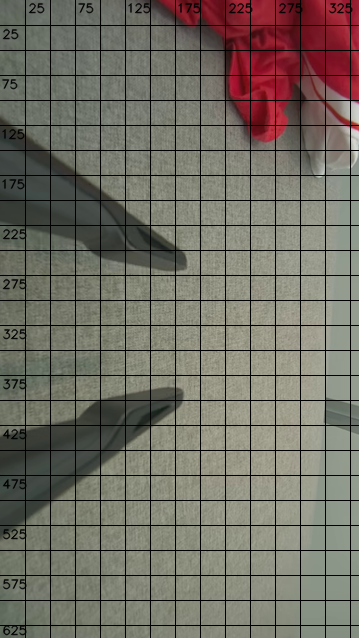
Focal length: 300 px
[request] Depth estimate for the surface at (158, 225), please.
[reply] The depth is 140 millimeters.
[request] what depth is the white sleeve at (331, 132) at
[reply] 189 millimeters from the camera.
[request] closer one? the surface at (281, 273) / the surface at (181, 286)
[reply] It looks like the surface at (181, 286) is nearer.
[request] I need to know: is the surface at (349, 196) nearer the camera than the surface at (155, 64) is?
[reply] no
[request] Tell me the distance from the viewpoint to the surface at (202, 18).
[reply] The camera is 146 millimeters from the surface at (202, 18).
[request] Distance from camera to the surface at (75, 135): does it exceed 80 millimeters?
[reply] yes
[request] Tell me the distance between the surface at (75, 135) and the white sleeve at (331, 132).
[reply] Around 169 millimeters.
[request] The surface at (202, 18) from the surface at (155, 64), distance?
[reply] About 49 millimeters apart.
